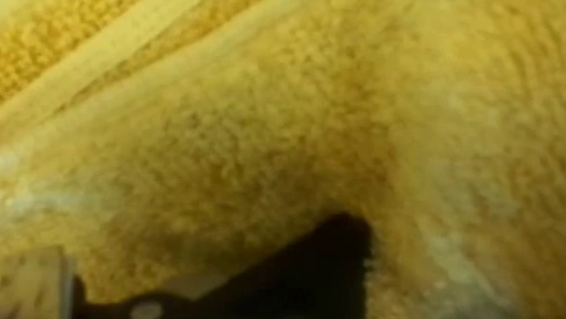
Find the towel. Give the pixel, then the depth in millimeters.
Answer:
(442, 79), 127 millimeters

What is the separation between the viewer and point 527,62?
0.122m

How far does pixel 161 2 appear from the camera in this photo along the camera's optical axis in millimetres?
135

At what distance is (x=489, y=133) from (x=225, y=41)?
0.183 ft

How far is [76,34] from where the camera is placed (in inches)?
5.57

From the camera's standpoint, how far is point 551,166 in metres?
0.127

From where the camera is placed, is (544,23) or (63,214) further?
(63,214)

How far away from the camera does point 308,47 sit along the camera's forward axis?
13.2cm

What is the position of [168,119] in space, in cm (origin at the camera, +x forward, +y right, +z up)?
(14.0, -2.3, 0.8)

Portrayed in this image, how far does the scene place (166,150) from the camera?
0.469ft

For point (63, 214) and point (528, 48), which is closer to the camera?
point (528, 48)

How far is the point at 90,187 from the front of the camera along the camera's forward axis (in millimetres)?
148

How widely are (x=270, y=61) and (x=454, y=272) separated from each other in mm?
58

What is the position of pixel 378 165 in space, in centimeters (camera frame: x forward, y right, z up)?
(13.8, 2.0, -0.1)

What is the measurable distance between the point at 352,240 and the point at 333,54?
3.7cm

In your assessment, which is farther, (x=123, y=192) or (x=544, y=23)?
(x=123, y=192)

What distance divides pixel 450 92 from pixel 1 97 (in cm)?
9.3

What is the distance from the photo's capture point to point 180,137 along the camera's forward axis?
0.465 ft
